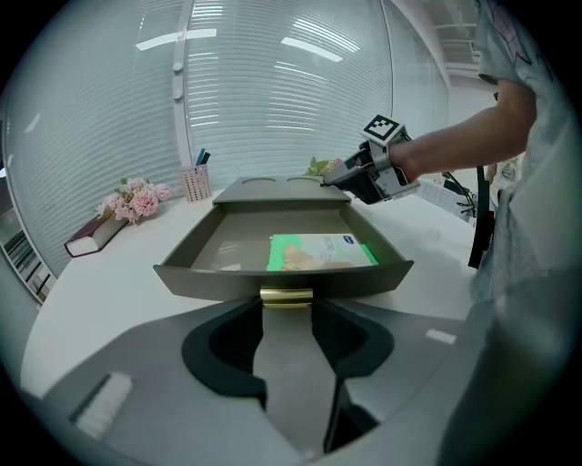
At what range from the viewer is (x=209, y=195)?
360mm

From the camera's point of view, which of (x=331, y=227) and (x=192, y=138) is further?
(x=192, y=138)

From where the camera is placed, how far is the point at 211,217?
172mm

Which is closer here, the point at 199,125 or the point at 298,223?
the point at 298,223

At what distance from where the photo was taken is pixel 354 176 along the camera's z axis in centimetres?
23.7

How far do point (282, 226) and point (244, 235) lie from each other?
0.054 metres

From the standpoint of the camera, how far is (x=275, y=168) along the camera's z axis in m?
0.514

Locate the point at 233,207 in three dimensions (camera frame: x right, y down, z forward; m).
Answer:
(-0.093, -0.038, 0.213)

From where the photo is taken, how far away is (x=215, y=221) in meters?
0.182

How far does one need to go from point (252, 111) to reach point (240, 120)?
0.051m

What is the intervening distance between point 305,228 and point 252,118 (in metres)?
0.448

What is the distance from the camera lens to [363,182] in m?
0.242

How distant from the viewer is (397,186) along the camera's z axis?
0.180 meters

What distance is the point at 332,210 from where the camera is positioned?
0.235 metres

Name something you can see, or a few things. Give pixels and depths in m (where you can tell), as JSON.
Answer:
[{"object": "pink pen pot", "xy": [195, 181], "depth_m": 0.316}, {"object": "dark book", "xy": [95, 236]}, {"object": "brass handle", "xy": [285, 294], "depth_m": 0.095}]

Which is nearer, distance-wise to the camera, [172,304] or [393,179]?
[172,304]

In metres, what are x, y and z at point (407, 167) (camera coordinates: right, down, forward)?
(0.181, -0.098, 0.162)

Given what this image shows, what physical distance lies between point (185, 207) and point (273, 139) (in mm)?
376
